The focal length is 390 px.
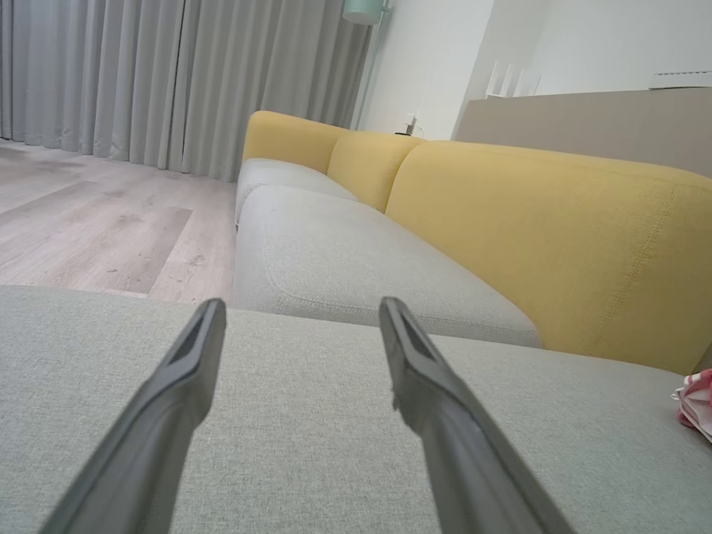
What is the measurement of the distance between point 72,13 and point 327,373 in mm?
3843

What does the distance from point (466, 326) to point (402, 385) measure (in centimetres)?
65.0

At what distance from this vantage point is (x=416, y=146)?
1665 millimetres

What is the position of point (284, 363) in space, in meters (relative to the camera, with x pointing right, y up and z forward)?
(-0.064, -0.087, 0.340)

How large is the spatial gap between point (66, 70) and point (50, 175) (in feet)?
4.343

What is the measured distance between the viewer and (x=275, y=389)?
29.9 cm

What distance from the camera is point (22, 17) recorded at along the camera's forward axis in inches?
103.10

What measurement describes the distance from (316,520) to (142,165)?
3593mm

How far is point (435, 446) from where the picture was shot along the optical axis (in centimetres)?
7.4

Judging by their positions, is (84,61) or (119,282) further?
(84,61)

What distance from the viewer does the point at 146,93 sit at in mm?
3066

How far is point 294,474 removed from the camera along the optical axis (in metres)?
0.229

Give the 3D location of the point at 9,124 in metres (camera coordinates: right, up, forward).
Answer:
(-2.860, 1.196, 2.802)

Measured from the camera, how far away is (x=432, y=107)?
85.30 inches

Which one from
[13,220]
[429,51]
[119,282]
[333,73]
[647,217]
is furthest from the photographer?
[333,73]

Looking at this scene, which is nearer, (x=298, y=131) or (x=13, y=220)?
(x=13, y=220)

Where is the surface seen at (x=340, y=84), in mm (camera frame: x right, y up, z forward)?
(-151, 1642, 3530)

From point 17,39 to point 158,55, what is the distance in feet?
3.541

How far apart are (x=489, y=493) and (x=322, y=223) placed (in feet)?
3.153

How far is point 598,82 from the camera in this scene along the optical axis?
155.0cm

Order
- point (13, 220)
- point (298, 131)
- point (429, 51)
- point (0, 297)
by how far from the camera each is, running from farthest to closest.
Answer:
point (298, 131) > point (429, 51) > point (13, 220) > point (0, 297)

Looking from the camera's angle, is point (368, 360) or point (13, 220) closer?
point (368, 360)

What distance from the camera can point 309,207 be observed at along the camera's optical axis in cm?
115.3
